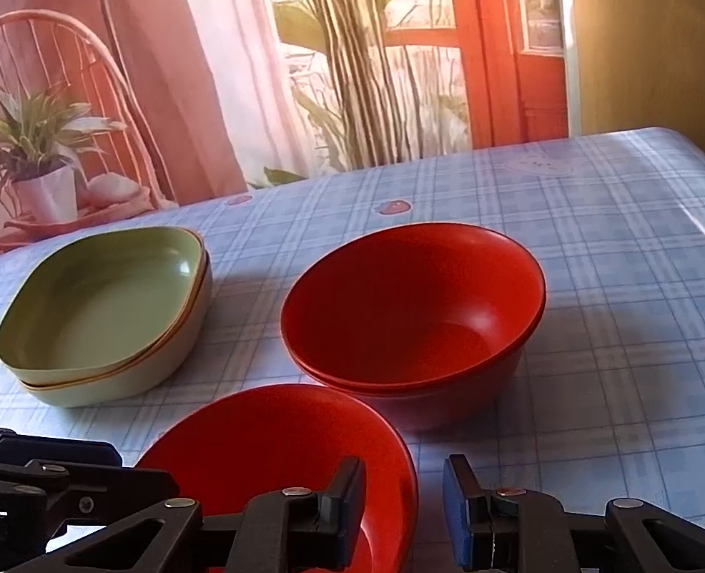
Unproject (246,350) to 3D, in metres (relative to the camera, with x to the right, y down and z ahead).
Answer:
(-0.065, 0.038, 0.322)

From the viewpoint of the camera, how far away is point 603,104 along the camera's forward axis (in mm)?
554

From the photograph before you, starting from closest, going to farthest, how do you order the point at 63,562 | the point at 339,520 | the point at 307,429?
the point at 63,562 < the point at 339,520 < the point at 307,429

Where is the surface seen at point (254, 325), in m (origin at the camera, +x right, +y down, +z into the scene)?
(-0.064, 0.024, 0.344)

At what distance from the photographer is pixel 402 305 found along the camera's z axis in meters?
0.285

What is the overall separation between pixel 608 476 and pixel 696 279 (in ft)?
0.504

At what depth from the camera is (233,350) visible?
0.326 metres

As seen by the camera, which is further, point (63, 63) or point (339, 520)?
point (63, 63)

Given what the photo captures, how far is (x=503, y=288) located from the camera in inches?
9.92

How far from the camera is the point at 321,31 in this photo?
0.535m

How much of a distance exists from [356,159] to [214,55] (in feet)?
0.700

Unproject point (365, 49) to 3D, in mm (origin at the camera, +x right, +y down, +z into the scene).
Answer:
(8, -255, 535)

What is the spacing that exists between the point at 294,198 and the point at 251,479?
0.350m

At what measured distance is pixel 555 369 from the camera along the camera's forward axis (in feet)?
0.805

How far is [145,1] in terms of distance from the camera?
1.774 feet

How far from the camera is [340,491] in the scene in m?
0.100

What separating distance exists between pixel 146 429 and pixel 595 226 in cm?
31.6

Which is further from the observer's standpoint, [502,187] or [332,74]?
[332,74]

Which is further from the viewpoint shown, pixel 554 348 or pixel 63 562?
pixel 554 348

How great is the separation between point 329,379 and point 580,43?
0.510 metres

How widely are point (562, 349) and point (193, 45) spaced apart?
53.9 cm

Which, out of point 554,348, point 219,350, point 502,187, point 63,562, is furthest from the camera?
point 502,187

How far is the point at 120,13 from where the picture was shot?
21.78 inches
